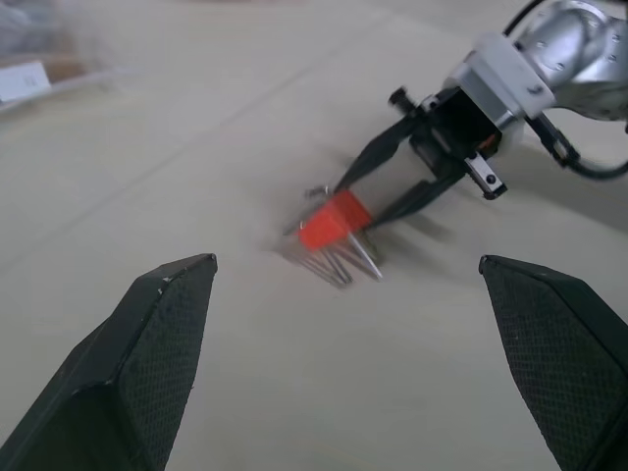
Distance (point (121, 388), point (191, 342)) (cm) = 2.6
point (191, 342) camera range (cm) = 8.2
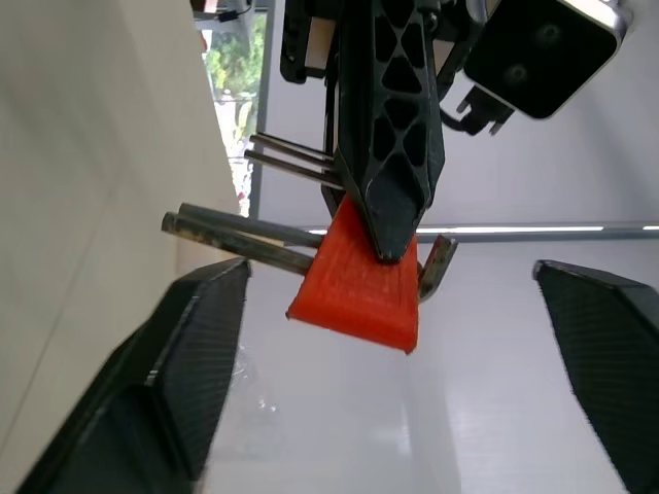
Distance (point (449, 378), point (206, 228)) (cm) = 79.1
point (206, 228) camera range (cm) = 10.2
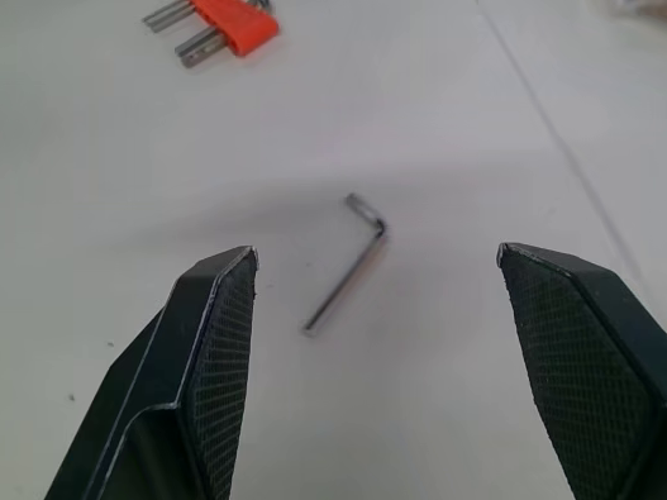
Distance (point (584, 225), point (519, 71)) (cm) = 11.0
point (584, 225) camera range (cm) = 25.8
